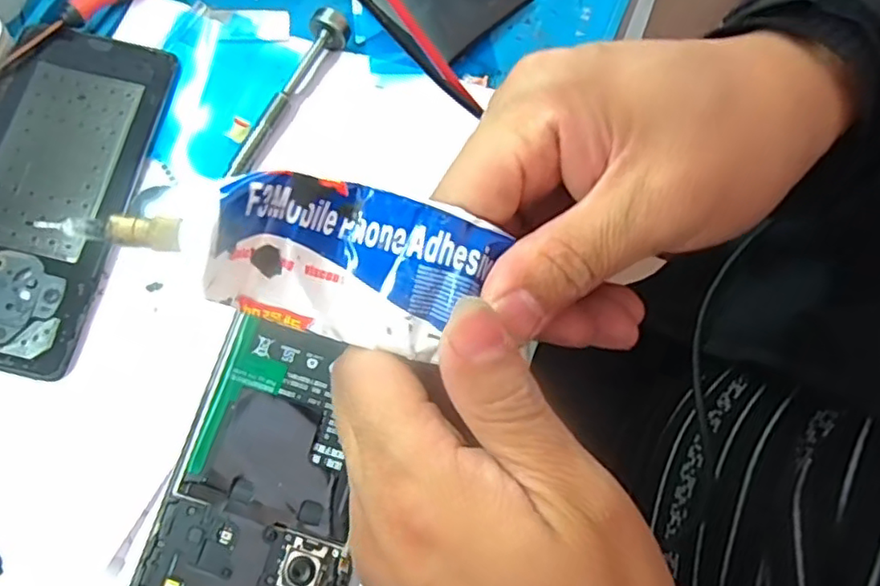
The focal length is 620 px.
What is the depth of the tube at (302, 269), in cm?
17.5
